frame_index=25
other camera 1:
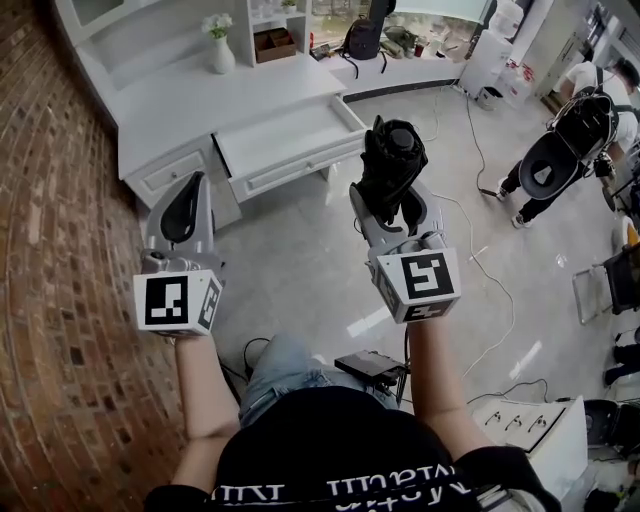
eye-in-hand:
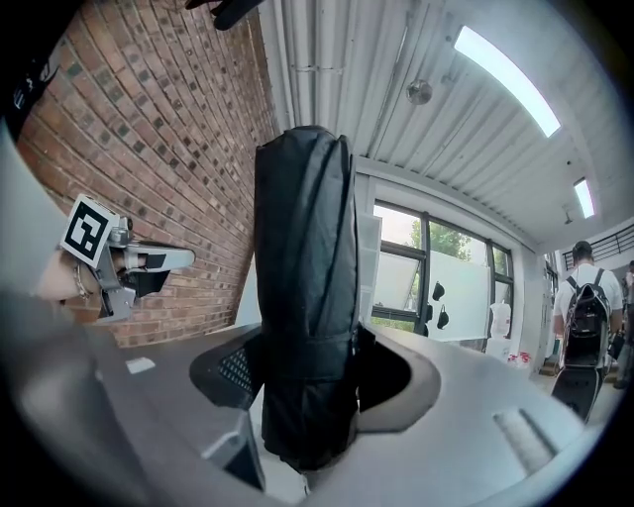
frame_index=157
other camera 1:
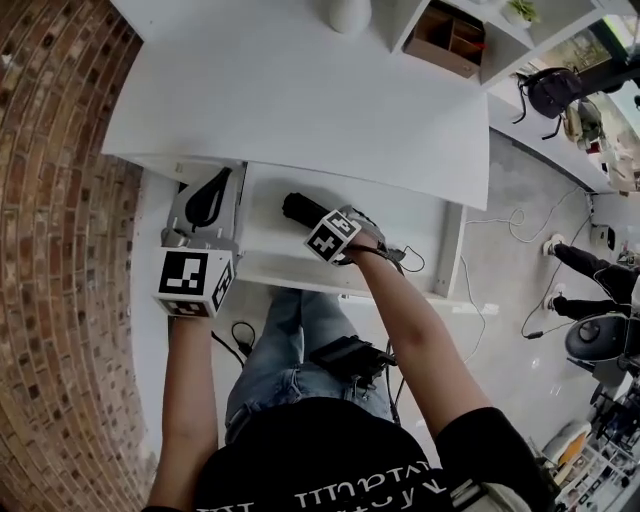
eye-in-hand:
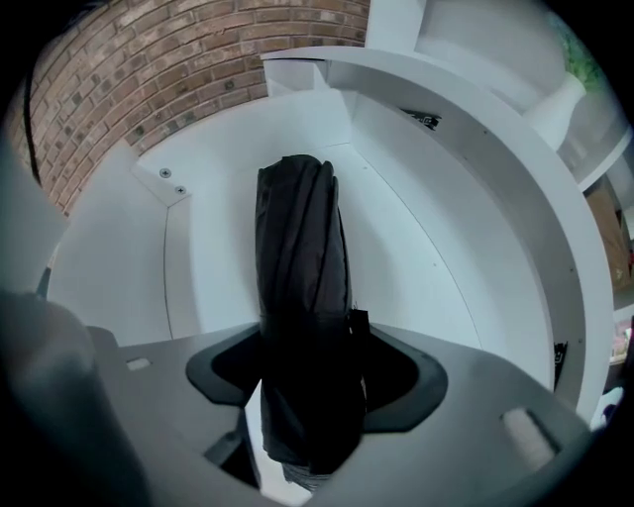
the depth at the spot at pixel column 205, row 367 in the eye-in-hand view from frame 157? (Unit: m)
0.05 m

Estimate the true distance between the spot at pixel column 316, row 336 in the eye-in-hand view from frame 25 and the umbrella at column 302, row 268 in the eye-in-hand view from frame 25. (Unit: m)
0.03 m

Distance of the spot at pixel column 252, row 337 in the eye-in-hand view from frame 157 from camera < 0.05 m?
No

